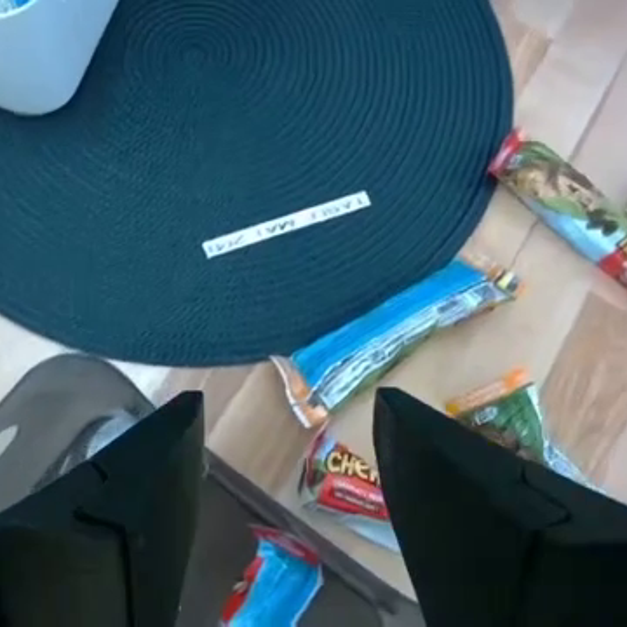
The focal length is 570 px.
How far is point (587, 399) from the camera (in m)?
0.29
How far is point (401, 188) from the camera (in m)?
0.32
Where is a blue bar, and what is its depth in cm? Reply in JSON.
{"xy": [272, 584], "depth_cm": 23.4}
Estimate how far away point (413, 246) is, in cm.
31.3
